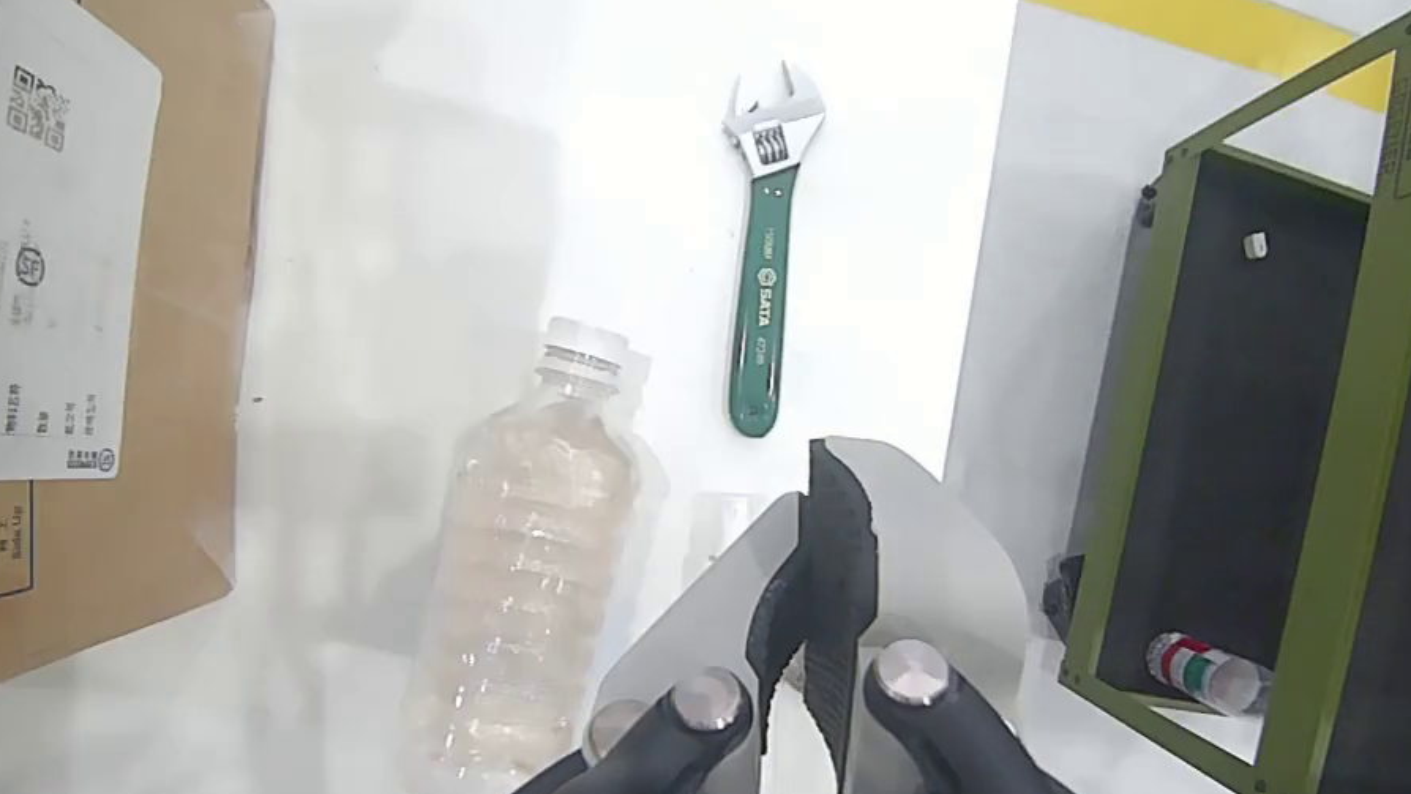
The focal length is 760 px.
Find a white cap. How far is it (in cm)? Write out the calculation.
Location: (576, 351)
Opposite edges: (544, 339), (625, 361)
Span in pixels = √((625 - 544)² + (361 - 339)²) = 84 px
Real span ≈ 3.4 cm
Distance from the camera = focal length · real span / span in pixels = 760 · 3.4 / 84 = 30.8 cm
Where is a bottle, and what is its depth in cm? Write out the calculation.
Location: (542, 490)
Opposite edges: (439, 549), (611, 586)
Span in pixels = √((611 - 439)² + (586 - 549)²) = 176 px
Real span ≈ 7.2 cm
Distance from the camera = focal length · real span / span in pixels = 760 · 7.2 / 176 = 31.1 cm
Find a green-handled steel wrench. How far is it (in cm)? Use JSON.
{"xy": [774, 136], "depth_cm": 31.5}
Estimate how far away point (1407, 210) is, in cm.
55.7
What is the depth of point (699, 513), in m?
0.33
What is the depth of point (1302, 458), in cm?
94.1
